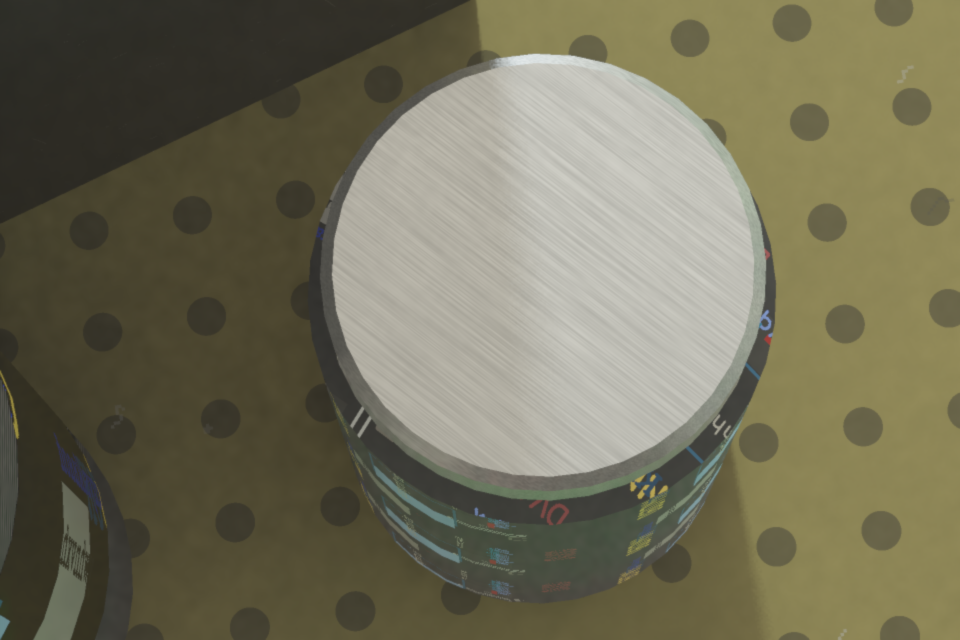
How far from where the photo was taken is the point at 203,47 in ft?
2.032

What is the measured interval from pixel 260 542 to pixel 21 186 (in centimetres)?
8.6

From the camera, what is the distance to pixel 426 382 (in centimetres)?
50.6

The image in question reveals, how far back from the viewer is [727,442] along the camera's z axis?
1.787 ft

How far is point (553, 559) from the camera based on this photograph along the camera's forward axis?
57.1cm

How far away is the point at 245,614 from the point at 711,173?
183 mm

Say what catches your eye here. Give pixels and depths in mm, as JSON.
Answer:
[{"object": "jar", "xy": [540, 322], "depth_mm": 507}]

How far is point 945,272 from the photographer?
0.664 meters

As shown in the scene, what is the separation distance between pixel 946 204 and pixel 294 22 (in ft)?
0.459

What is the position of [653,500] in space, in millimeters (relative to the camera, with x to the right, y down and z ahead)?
(28, 29, 528)

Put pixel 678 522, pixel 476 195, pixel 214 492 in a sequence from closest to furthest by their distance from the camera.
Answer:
pixel 476 195, pixel 678 522, pixel 214 492

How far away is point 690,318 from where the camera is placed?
0.507 meters

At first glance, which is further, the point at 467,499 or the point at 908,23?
the point at 908,23

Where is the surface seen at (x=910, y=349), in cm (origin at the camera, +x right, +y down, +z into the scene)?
(8.7, 0.6, 66.1)

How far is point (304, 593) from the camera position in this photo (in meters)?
0.653

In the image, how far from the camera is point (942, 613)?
2.136ft

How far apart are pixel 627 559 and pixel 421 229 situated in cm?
11.7

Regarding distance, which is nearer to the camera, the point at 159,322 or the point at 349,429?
the point at 349,429
